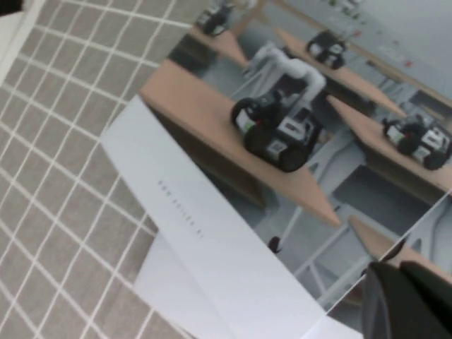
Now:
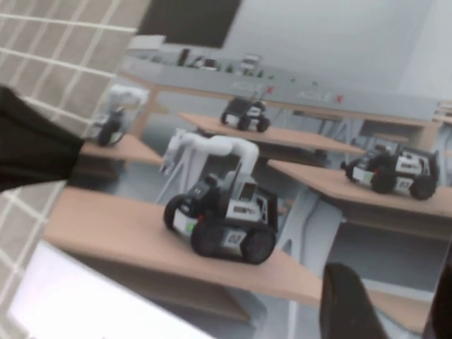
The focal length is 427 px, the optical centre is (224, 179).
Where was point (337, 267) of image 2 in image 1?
on the gripper
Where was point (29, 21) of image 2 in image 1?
out of view
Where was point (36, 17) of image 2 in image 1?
out of view
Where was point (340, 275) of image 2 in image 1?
on the gripper
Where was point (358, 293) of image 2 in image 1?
on the gripper
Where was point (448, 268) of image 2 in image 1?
on the gripper
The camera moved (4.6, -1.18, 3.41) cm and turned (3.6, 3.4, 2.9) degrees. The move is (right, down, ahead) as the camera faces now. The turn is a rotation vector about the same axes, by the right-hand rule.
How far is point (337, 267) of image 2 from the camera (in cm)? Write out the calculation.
In image 1: it moves with the camera, so can't triangulate
Depth ≈ 11.2 cm
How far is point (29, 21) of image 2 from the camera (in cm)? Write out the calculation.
In image 1: out of view, so can't triangulate
Depth ≈ 38.8 cm
